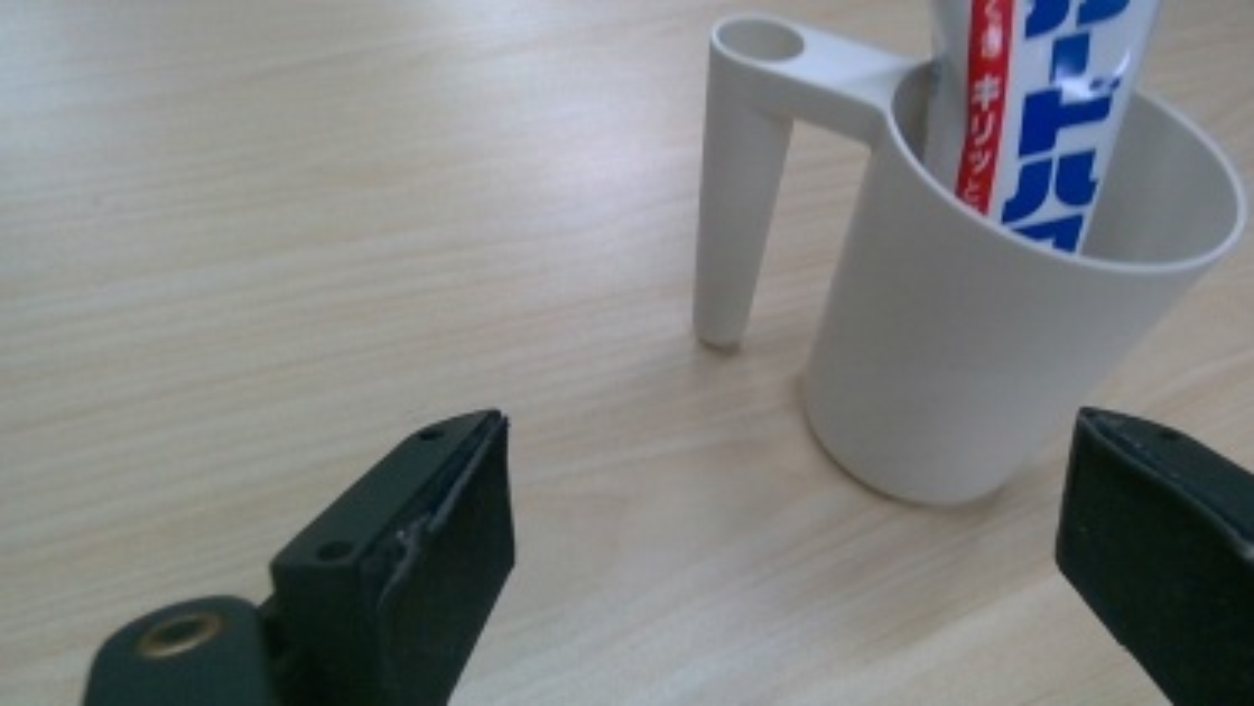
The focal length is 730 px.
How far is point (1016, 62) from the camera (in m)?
0.137
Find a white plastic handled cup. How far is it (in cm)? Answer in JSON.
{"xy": [983, 324], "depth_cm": 14.8}
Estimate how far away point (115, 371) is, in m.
0.205
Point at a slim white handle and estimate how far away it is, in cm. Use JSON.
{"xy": [788, 75], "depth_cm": 15.4}
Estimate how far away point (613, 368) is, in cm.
22.7
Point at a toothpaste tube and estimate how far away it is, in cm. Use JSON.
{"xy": [1037, 58], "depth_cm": 13.7}
